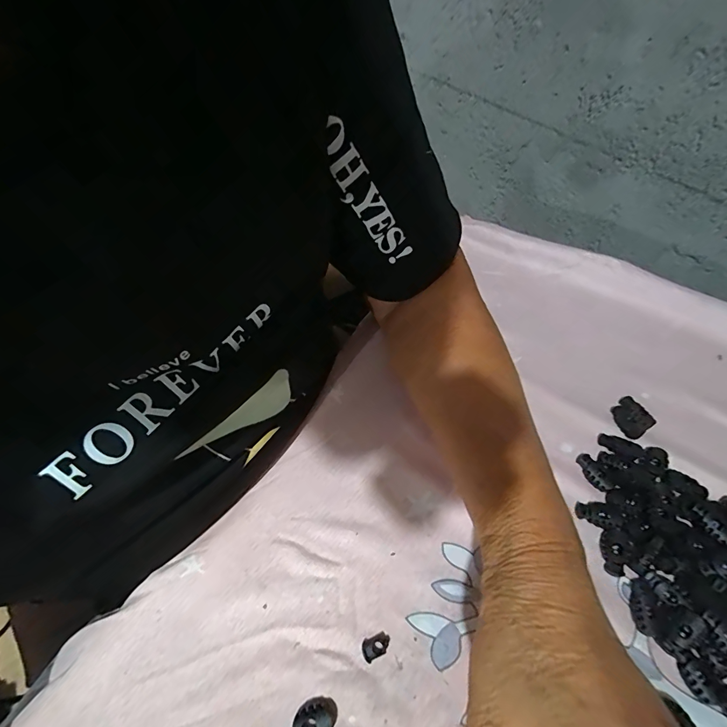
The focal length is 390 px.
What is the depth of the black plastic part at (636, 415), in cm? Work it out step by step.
Opposite edges: (618, 401), (646, 432)
Real span ≈ 3.4 cm
Apparent span = √((646 − 618)² + (432 − 401)²) = 42 px
Distance from the camera = focal length × real span ÷ apparent span = 390 × 3.4 ÷ 42 = 31.6 cm
